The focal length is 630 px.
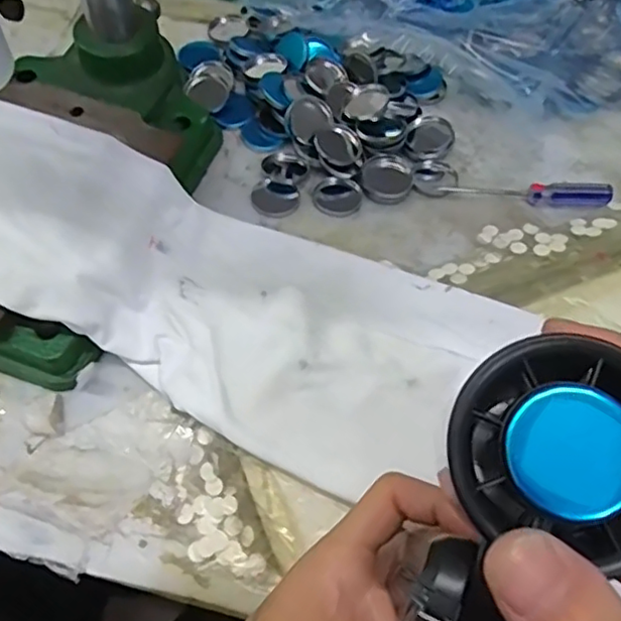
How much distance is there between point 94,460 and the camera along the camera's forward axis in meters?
0.331

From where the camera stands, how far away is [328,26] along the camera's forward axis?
466mm

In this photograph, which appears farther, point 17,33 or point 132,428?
point 17,33

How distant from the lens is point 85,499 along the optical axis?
322mm

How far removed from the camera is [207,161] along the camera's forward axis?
42.8cm

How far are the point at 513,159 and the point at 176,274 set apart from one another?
24.0 centimetres

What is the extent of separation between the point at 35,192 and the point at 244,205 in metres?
0.124

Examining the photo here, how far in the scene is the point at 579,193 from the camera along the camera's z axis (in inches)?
15.78

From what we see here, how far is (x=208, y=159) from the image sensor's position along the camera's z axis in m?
0.429

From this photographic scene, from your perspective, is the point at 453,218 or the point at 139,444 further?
the point at 453,218

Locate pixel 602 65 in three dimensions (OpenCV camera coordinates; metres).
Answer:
(0.217, -0.182, 0.466)

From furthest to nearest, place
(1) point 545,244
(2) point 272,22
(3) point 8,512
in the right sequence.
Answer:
1. (2) point 272,22
2. (1) point 545,244
3. (3) point 8,512

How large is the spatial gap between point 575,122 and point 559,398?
36.1 centimetres

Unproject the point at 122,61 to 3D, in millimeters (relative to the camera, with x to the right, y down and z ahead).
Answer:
(-123, -163, 411)

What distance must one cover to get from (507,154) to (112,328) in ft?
0.934

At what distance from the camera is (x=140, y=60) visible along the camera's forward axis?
0.413m

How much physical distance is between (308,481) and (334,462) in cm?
1.5

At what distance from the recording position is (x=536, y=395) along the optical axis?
0.152 meters

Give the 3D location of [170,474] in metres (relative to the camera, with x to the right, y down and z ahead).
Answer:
(-0.072, 0.084, 0.323)

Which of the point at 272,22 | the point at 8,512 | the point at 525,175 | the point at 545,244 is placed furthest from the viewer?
the point at 272,22

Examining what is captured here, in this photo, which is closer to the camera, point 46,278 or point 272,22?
point 46,278

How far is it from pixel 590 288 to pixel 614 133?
154 millimetres

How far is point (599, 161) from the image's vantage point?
1.390 feet
